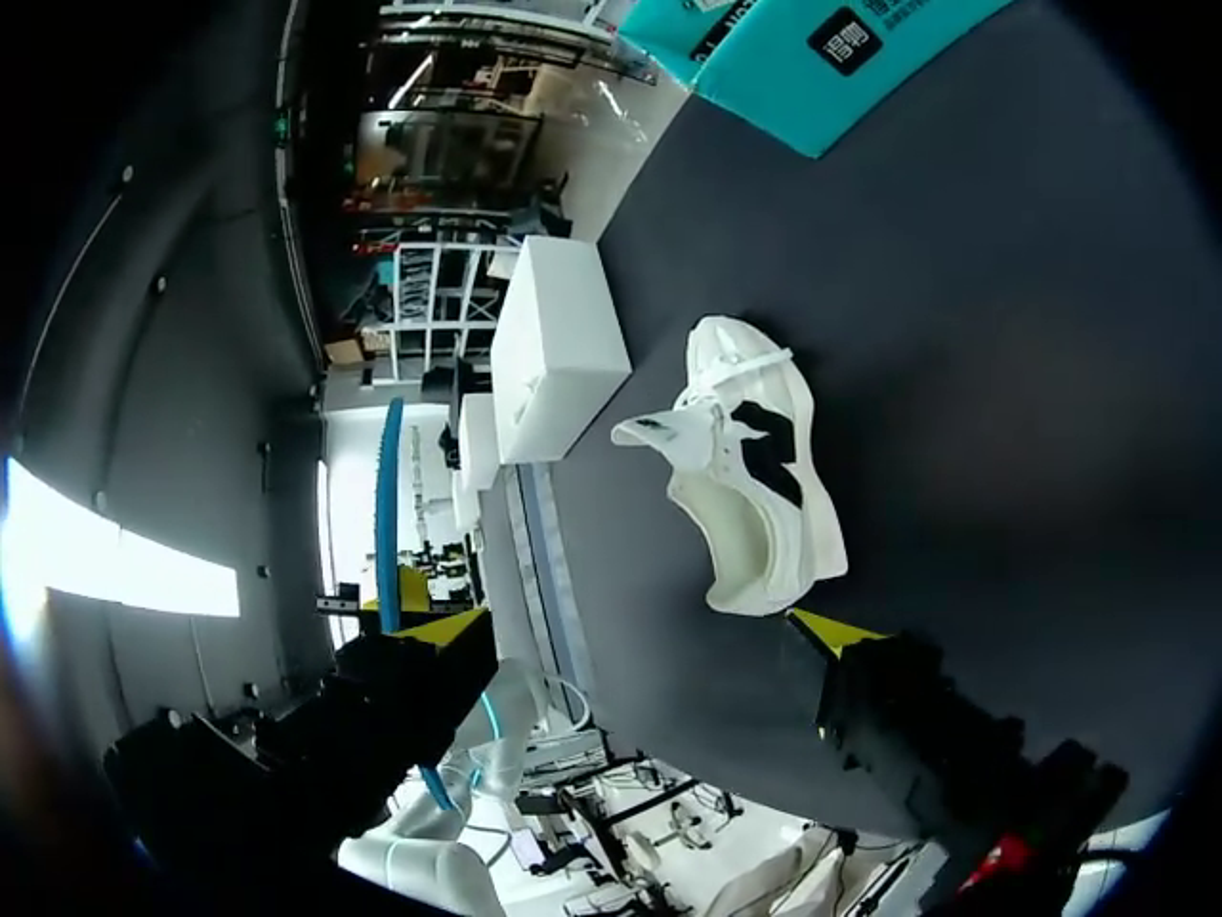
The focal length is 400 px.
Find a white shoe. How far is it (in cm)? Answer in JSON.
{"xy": [736, 430], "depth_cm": 31.7}
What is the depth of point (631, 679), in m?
0.71
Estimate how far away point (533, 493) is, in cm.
121.3
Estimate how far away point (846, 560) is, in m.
0.31
